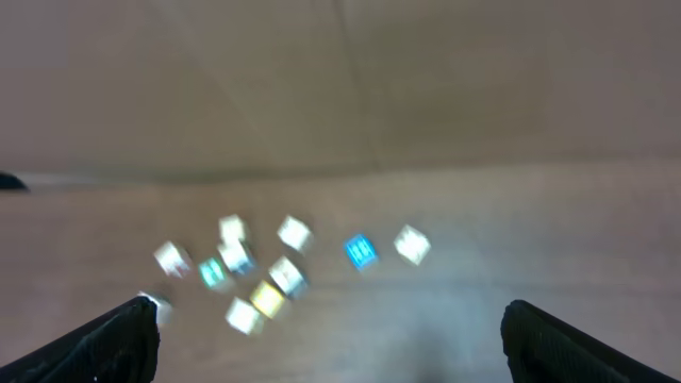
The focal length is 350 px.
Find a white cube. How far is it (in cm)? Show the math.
Location: (412, 245)
Edges: (404, 255), (420, 233)
Size in pixels = sqrt((420 - 404)^2 + (255 - 233)^2) = 27 px
True size: about 3.4 cm
Depth = focal length * true size / size in pixels = 350 * 3.4 / 27 = 44.1 cm
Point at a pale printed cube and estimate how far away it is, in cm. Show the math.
Location: (245, 318)
Edges: (229, 308), (262, 327)
Size in pixels = sqrt((262 - 229)^2 + (327 - 308)^2) = 38 px
True size: about 4.8 cm
Depth = focal length * true size / size in pixels = 350 * 4.8 / 38 = 44.2 cm
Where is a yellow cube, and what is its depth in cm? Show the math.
Location: (268, 299)
Edges: (255, 289), (279, 309)
Size in pixels = sqrt((279 - 255)^2 + (309 - 289)^2) = 31 px
True size: about 4.0 cm
Depth = focal length * true size / size in pixels = 350 * 4.0 / 31 = 45.2 cm
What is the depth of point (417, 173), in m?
0.493
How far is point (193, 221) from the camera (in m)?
0.546
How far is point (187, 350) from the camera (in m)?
0.458
